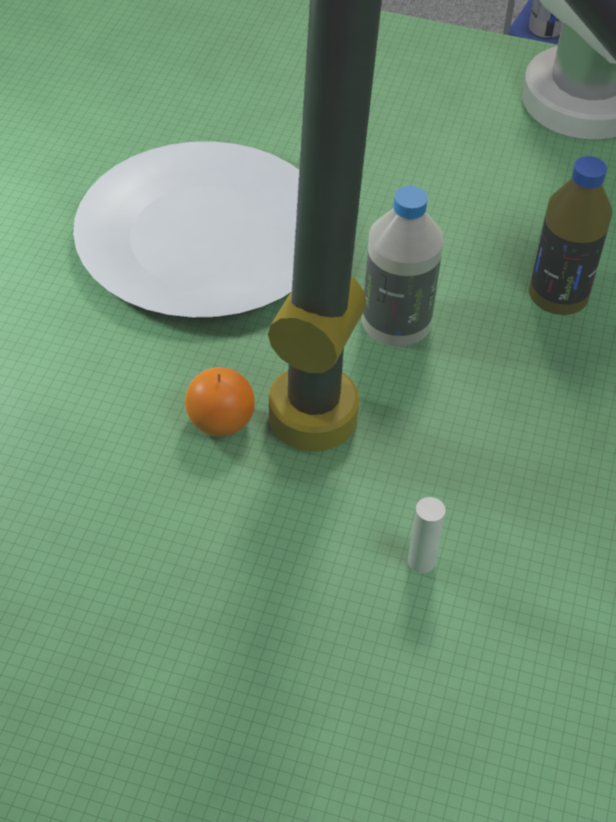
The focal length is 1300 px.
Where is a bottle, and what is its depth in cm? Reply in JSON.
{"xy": [572, 240], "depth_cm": 122.3}
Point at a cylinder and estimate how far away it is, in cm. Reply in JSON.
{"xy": [426, 535], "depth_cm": 105.7}
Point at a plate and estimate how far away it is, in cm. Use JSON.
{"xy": [192, 229], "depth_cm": 135.8}
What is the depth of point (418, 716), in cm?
101.7
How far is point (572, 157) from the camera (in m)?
1.456
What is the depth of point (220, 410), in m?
1.146
